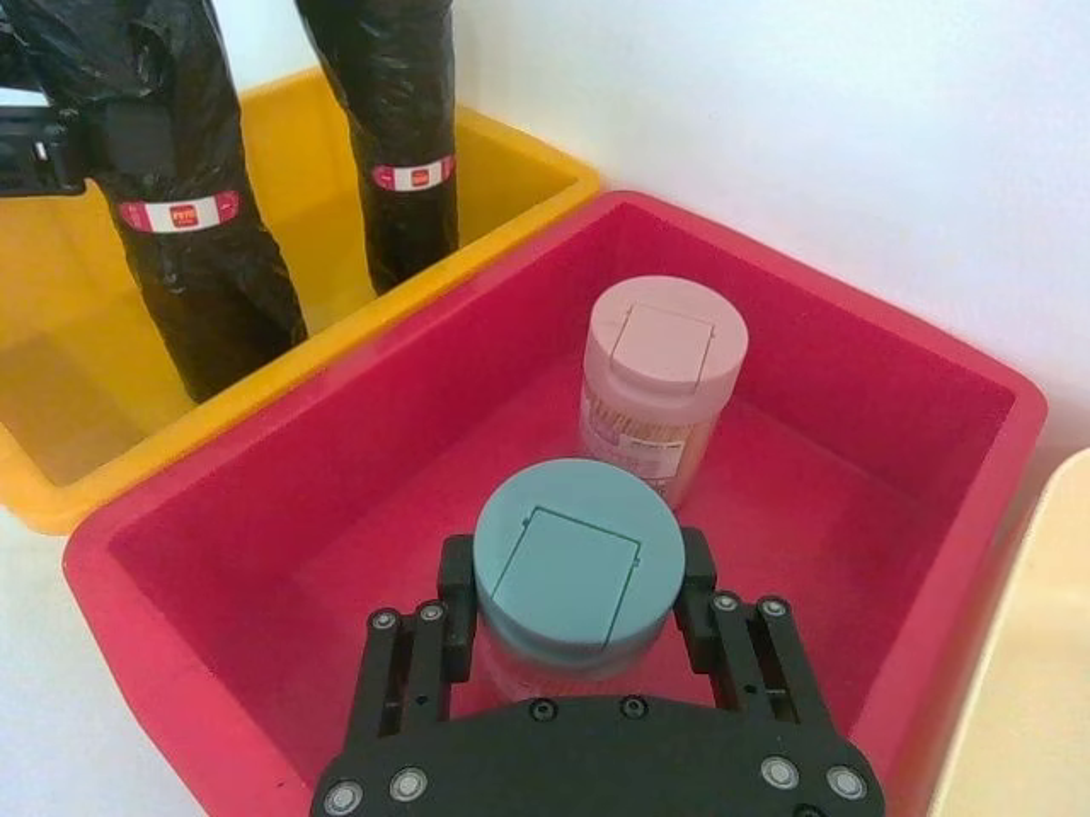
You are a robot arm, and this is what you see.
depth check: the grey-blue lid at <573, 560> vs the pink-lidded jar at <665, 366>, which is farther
pink-lidded jar
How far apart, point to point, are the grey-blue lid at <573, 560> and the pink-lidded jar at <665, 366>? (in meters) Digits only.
0.072
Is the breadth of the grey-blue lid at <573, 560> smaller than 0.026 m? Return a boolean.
false
